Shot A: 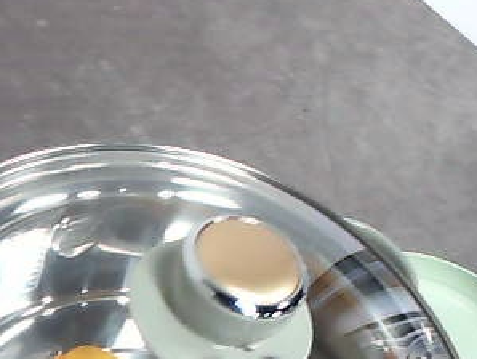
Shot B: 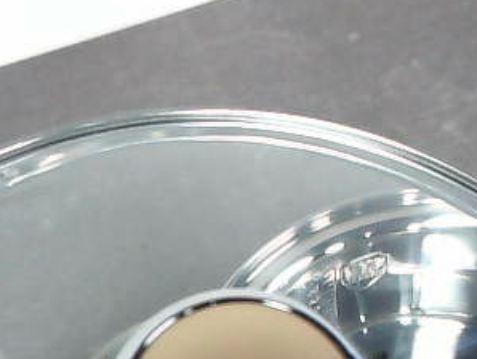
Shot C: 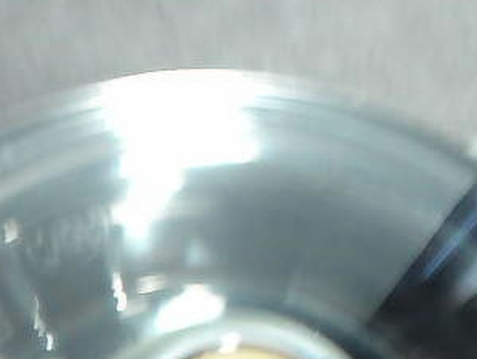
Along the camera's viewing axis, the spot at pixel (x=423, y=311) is 23.0 cm out.
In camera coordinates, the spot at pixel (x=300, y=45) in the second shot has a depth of 70.6 cm.
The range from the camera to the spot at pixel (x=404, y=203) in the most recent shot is 23.0 cm.
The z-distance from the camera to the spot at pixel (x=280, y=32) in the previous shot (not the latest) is 72.4 cm.
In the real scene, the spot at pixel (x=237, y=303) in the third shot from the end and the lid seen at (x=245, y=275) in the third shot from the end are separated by 1.2 cm, point to point.
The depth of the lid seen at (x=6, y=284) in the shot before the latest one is 17.2 cm.
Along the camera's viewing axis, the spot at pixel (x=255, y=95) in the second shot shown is 66.4 cm out.
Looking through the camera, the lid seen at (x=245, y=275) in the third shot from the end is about 24.6 cm away.
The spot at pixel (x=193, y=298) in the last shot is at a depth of 25.0 cm.
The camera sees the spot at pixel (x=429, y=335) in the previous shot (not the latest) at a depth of 16.9 cm.
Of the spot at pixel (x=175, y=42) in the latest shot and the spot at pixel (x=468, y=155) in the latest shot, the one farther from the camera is the spot at pixel (x=175, y=42) in the latest shot.
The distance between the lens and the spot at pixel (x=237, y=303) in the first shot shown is 23.7 cm.
